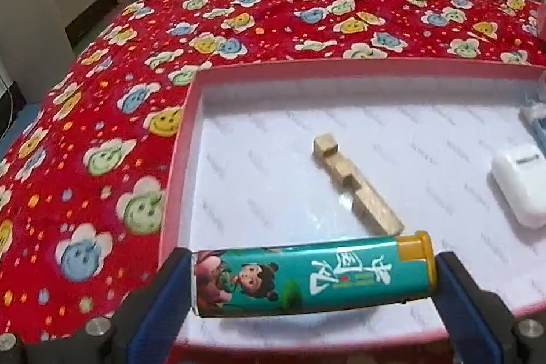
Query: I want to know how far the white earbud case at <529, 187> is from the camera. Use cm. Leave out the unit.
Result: 18.8
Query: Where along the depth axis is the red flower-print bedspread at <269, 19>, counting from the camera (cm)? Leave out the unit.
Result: 36.7
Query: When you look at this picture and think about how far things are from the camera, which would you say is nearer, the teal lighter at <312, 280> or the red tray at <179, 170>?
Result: teal lighter
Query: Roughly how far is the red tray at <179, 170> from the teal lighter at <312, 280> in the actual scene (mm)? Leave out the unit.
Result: 114
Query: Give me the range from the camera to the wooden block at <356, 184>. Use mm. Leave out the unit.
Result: 204
